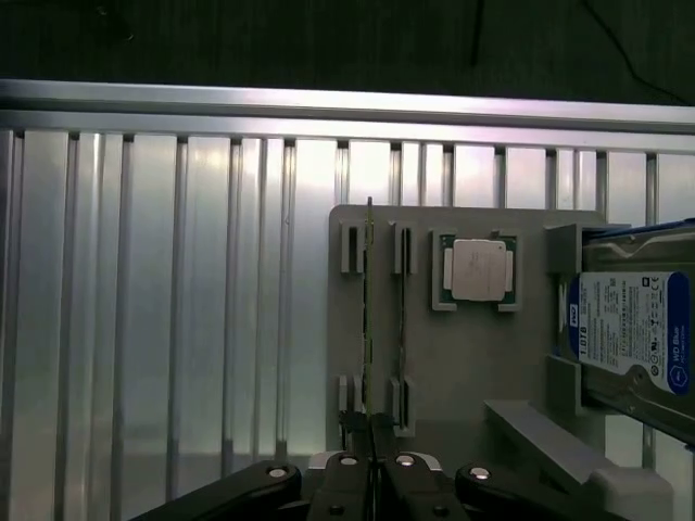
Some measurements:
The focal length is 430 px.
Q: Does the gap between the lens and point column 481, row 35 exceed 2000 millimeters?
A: No.
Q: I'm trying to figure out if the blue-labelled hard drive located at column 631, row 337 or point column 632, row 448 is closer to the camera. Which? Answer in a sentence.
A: The nearer one is the blue-labelled hard drive located at column 631, row 337.
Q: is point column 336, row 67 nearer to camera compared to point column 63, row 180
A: No.
